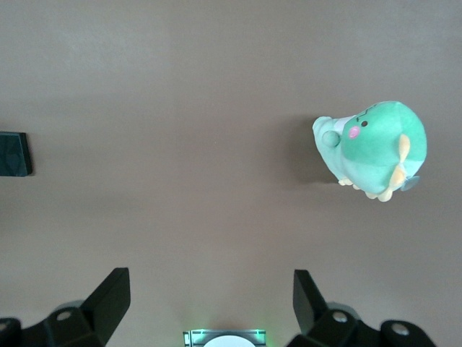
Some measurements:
the plush toy sideways correction ... 19.2 cm right
gripper advance to level with the plush toy ... 19.5 cm
Up/down to aim the jaws at the plush toy (camera frame) ... up
